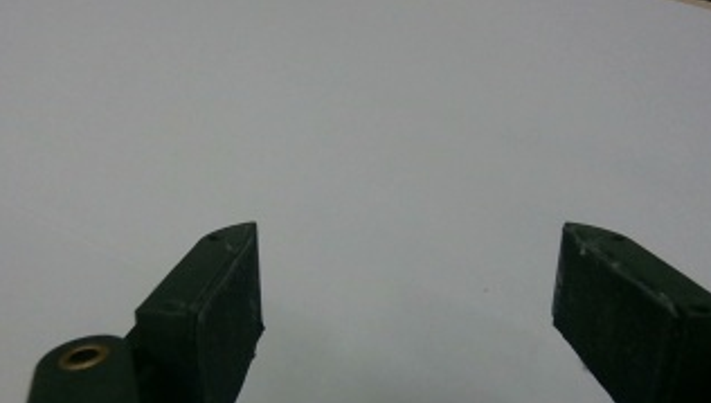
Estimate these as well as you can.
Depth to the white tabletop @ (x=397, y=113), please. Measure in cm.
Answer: Approx. 26.0 cm
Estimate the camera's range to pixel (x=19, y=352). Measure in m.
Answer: Approx. 0.157 m
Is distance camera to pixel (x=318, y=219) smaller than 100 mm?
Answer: No
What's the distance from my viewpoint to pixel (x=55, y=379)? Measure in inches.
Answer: Approx. 2.4 in
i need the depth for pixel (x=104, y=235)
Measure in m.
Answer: Approx. 0.193 m
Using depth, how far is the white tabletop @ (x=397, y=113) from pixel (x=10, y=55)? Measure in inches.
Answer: Approx. 8.8 in
